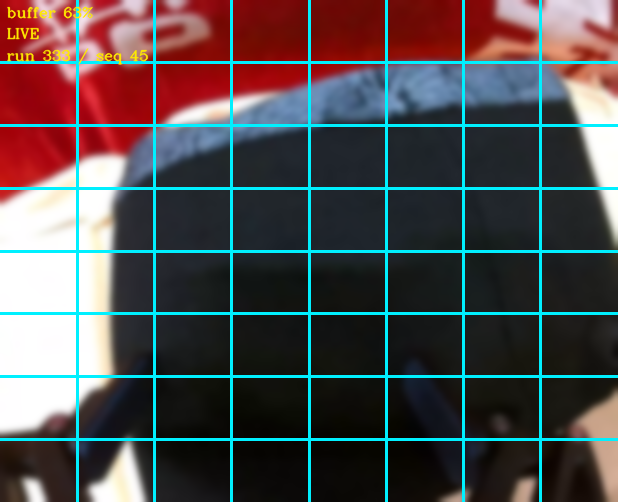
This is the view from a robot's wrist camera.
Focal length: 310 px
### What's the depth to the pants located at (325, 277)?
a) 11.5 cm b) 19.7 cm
a)

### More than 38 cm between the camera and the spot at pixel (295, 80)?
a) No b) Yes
a)

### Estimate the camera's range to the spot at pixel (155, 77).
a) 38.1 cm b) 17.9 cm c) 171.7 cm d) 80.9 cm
b)

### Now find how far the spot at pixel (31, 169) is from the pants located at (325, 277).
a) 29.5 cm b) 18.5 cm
a)

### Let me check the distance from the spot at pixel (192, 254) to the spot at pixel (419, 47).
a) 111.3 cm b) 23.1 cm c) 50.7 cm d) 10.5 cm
b)

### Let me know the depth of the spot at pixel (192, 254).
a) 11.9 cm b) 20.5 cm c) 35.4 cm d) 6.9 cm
a)

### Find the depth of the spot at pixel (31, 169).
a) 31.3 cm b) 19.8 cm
b)

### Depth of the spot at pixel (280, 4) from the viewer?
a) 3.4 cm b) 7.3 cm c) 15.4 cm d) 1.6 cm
c)

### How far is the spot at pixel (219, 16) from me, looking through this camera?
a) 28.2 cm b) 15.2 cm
b)

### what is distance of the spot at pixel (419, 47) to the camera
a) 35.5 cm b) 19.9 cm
b)

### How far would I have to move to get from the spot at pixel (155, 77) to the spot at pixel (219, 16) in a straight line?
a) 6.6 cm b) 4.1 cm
a)

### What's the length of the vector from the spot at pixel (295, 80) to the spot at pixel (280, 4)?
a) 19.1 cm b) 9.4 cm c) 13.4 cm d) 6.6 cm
d)

